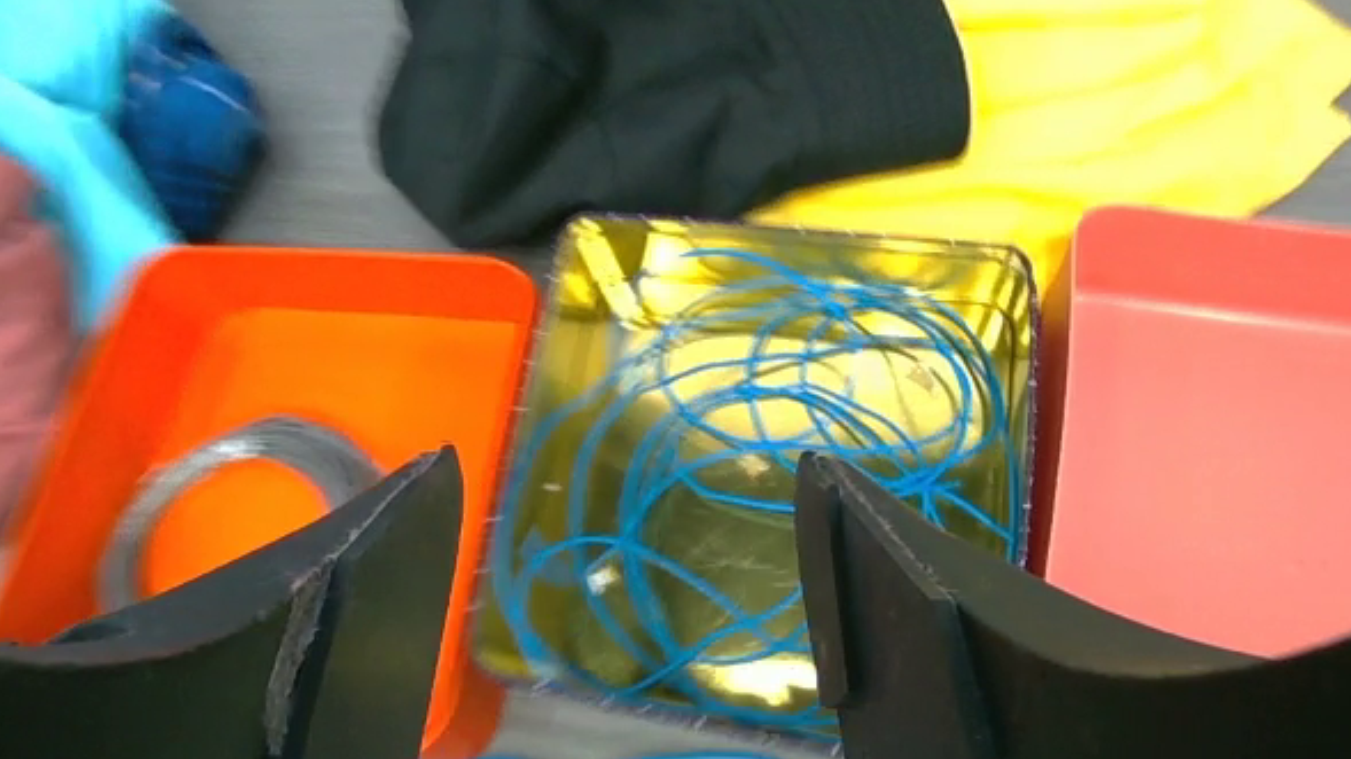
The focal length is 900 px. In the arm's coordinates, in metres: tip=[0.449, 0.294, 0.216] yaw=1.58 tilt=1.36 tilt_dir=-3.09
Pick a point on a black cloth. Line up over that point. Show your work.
Black cloth: pixel (670, 19)
Spot straight below the gripper: (743, 672)
Gap right in the picture ≈ -0.013 m
Gap up in the picture ≈ 0.252 m
Picture right, in the arm's axes = (cos(yaw), sin(yaw)) = (cos(1.58), sin(1.58)) = (-0.009, 1.000)
Picture up, in the arm's axes = (-sin(yaw), cos(yaw)) = (-1.000, -0.009)
Move = gap right × picture right + gap up × picture up = -0.013 × (-0.009, 1.000) + 0.252 × (-1.000, -0.009) = (-0.252, -0.015) m
Target = tip + move = (0.449, 0.294) + (-0.252, -0.015) = (0.197, 0.279) m
Distance to move = √((-0.252)² + (-0.015)²) = 0.252 m
Lined up already (within 0.02 m)? 0.252 ≥ 0.02, so no
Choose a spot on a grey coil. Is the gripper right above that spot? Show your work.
Grey coil: pixel (313, 450)
Spot straight below the gripper: (743, 672)
Gap right in the picture ≈ -0.178 m
Gap up in the picture ≈ 0.094 m
Picture right, in the arm's axes = (cos(yaw), sin(yaw)) = (cos(1.58), sin(1.58)) = (-0.009, 1.000)
Picture up, in the arm's axes = (-sin(yaw), cos(yaw)) = (-1.000, -0.009)
Move = gap right × picture right + gap up × picture up = -0.178 × (-0.009, 1.000) + 0.094 × (-1.000, -0.009) = (-0.092, -0.179) m
Target = tip + move = (0.449, 0.294) + (-0.092, -0.179) = (0.357, 0.115) m
Distance to move = √((-0.092)² + (-0.179)²) = 0.201 m
Lined up (within 0.02 m)? 0.201 ≥ 0.02, so no
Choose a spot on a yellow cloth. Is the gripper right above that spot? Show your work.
Yellow cloth: pixel (1154, 65)
Spot straight below the gripper: (743, 672)
Gap right in the picture ≈ 0.171 m
Gap up in the picture ≈ 0.207 m
Picture right, in the arm's axes = (cos(yaw), sin(yaw)) = (cos(1.58), sin(1.58)) = (-0.009, 1.000)
Picture up, in the arm's axes = (-sin(yaw), cos(yaw)) = (-1.000, -0.009)
Move = gap right × picture right + gap up × picture up = 0.171 × (-0.009, 1.000) + 0.207 × (-1.000, -0.009) = (-0.209, 0.169) m
Target = tip + move = (0.449, 0.294) + (-0.209, 0.169) = (0.240, 0.463) m
Distance to move = √((-0.209)² + 0.169²) = 0.269 m
Lined up (within 0.02 m)? 0.269 ≥ 0.02, so no
